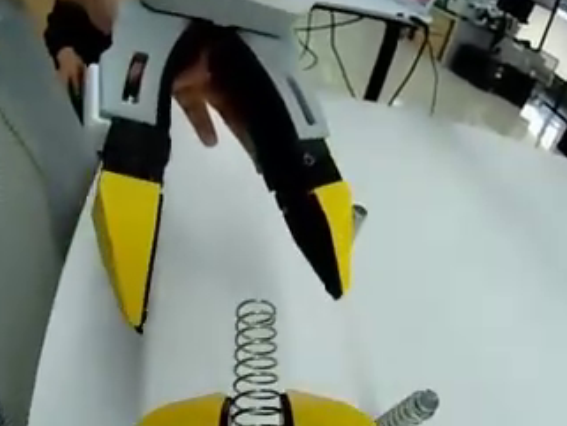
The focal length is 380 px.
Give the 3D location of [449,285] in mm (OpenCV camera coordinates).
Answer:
(143, 59, 294)

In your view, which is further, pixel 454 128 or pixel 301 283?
pixel 454 128

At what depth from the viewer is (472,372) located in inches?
9.07

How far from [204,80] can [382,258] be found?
198 mm

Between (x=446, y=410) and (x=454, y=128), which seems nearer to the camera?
(x=446, y=410)

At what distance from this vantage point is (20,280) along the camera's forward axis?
0.20 meters

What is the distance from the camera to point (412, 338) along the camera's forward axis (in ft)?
0.80

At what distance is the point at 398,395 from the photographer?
0.681ft

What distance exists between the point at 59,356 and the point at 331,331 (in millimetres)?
170

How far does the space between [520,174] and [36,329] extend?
0.67m

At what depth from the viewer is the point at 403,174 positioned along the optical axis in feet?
1.37

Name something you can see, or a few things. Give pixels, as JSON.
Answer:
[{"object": "spring", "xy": [257, 347]}]

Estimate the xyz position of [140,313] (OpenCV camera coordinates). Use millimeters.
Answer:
(-44, 31, 108)

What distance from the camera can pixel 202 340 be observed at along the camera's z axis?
0.21 m

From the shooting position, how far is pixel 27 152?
0.735 feet

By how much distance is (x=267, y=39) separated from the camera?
0.546ft

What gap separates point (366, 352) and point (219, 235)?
5.33 inches

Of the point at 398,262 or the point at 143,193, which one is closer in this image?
the point at 143,193
